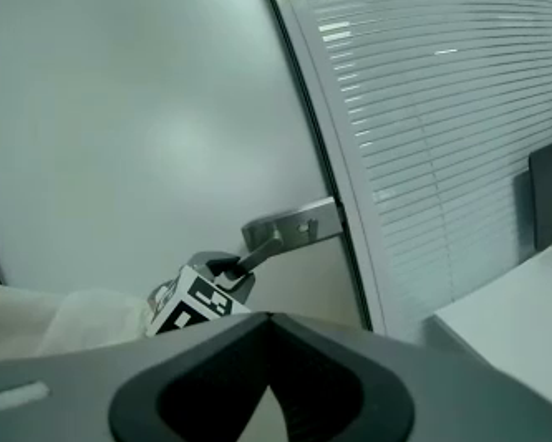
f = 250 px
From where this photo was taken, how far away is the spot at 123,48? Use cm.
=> Around 36.7 centimeters
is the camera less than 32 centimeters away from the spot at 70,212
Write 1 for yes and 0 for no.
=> 0
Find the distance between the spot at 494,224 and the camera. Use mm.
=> Around 453 millimeters
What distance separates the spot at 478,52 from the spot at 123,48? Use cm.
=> Around 73.8 centimeters
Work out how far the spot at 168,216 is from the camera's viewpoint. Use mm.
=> Around 436 millimeters
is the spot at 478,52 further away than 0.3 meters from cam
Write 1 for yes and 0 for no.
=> 1
